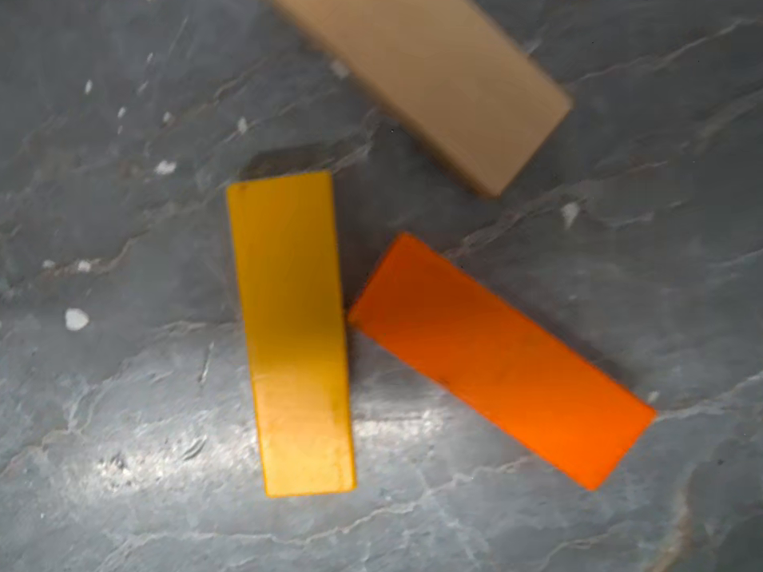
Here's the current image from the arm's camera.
distance the amber bar at [295, 337] to the orange bar at [500, 357]: 6.1 cm
the amber bar at [295, 337] width, estimated: 3.0 cm
camera range to the orange bar at [500, 357]: 15.7 cm
true length of the amber bar at [295, 337]: 9.1 cm
